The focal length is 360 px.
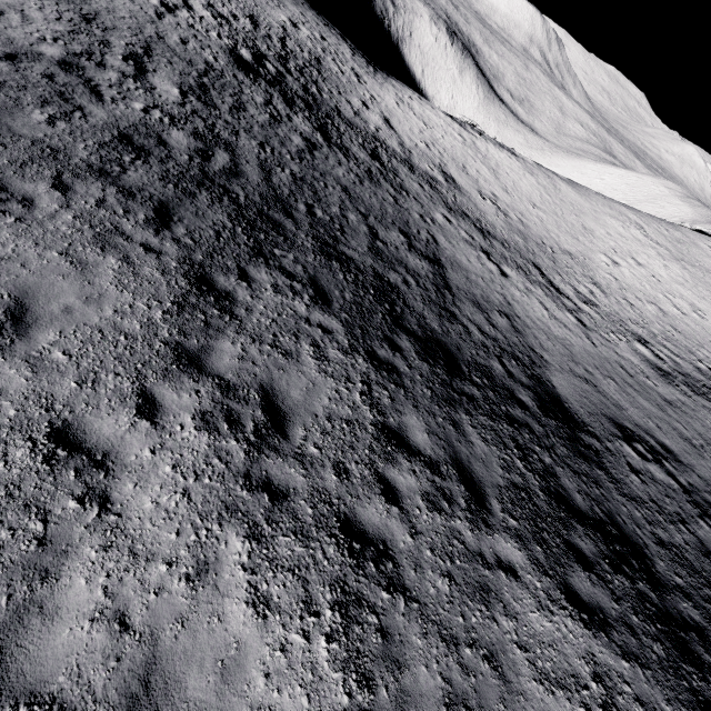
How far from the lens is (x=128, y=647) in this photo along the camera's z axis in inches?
143

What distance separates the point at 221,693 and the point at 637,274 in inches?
1327

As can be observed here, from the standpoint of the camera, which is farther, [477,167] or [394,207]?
[477,167]

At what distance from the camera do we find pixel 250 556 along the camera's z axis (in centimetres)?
459

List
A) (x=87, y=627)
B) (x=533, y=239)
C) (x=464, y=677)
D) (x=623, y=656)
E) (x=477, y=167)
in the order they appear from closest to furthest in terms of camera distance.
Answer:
(x=87, y=627) → (x=464, y=677) → (x=623, y=656) → (x=533, y=239) → (x=477, y=167)

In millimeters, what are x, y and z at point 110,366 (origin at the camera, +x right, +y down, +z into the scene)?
(-3844, 166, 5578)

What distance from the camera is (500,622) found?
5.31 meters

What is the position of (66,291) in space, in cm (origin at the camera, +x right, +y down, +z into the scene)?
(-494, -109, 607)

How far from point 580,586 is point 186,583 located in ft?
21.5

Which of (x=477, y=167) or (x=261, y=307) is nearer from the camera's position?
(x=261, y=307)

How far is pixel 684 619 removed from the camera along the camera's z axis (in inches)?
266

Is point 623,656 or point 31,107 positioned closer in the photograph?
point 623,656

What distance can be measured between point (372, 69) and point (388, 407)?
36.8 metres

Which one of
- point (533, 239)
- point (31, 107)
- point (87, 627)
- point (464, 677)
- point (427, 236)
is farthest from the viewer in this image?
point (533, 239)

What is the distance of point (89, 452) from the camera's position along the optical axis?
15.3 ft

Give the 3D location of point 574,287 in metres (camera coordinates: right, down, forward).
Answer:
(13.55, -4.22, 21.95)

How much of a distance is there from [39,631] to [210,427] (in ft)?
9.09

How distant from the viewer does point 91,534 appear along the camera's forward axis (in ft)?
13.5

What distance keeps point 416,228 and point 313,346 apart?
1129 centimetres

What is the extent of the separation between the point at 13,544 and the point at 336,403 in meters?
4.71

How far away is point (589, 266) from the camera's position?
2534cm

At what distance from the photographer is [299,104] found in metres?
19.3

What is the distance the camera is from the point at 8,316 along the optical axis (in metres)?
5.37
